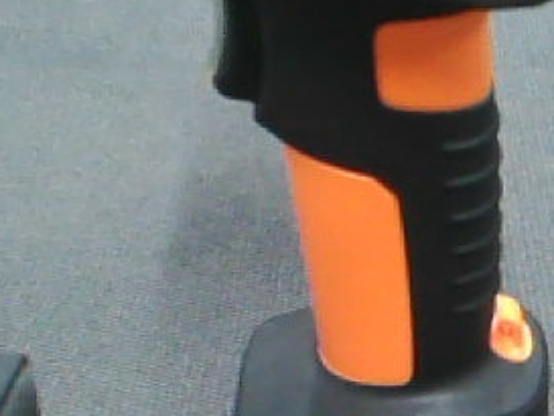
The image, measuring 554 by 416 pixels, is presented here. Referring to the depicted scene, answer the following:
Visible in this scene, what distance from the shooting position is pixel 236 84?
192 millimetres

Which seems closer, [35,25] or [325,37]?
[325,37]

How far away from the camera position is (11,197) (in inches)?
13.95

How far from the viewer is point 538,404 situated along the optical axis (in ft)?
0.752

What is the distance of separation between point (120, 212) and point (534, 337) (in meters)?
0.154

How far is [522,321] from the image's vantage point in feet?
0.787

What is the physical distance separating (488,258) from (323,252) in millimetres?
35

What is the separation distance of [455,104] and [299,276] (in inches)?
5.08

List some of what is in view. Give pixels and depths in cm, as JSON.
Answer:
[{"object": "scanner gun", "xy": [382, 100], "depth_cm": 17.9}]

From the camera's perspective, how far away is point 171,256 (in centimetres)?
31.8

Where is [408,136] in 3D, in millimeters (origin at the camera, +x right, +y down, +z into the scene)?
(24, -13, 184)

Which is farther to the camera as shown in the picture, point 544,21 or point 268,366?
point 544,21

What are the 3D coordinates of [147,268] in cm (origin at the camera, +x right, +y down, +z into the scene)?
(-4.0, 1.9, 31.5)

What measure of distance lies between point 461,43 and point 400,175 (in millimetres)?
29

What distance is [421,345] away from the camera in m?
0.222

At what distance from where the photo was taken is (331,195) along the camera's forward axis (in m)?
0.198

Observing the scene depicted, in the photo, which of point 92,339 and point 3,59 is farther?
point 3,59

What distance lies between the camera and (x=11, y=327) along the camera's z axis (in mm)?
304
